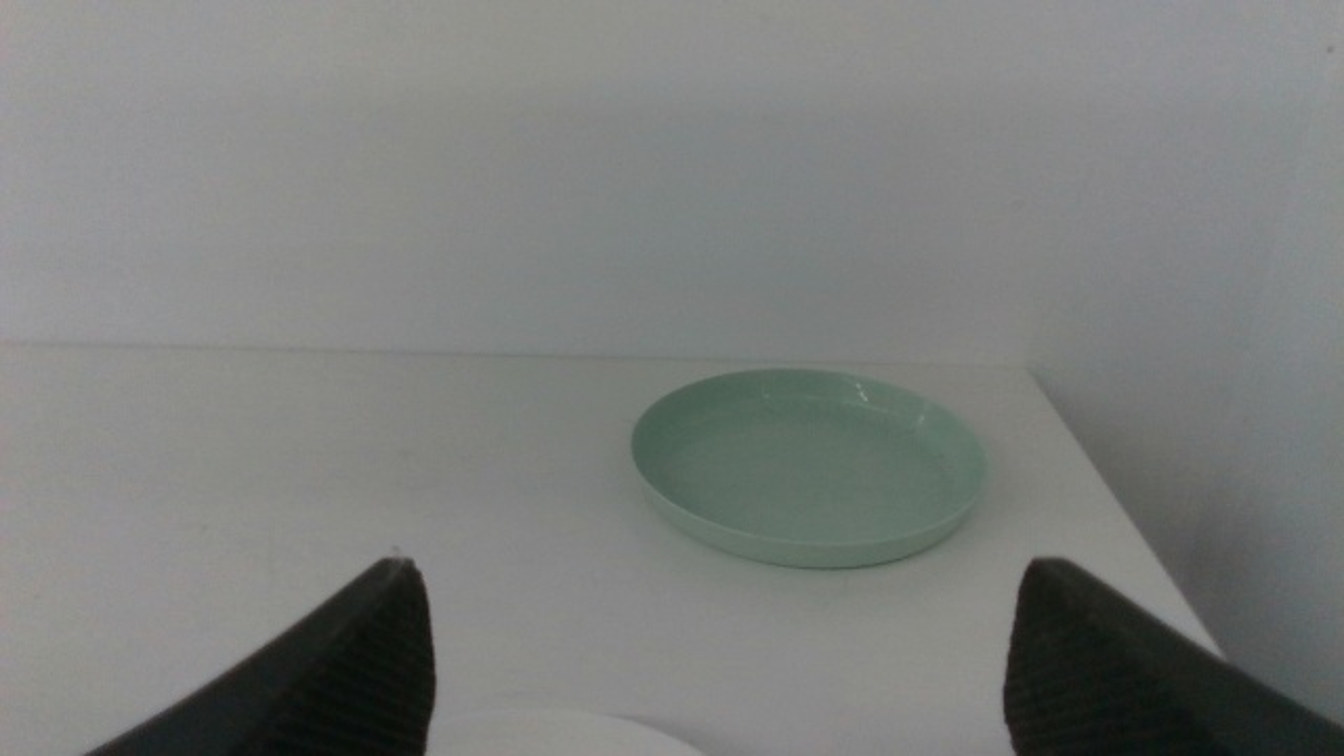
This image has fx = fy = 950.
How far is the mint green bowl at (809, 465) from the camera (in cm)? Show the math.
Physical span ≈ 18.2 cm
Opposite edges: (637, 468), (983, 468)
Span in the image = 983 − 637 = 346 px
Distance = focal length × physical span / span in the image = 950 × 18.2 / 346 = 50.0 cm
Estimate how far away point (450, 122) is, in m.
0.59
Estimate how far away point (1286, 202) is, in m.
0.60
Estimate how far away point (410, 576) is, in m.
0.11
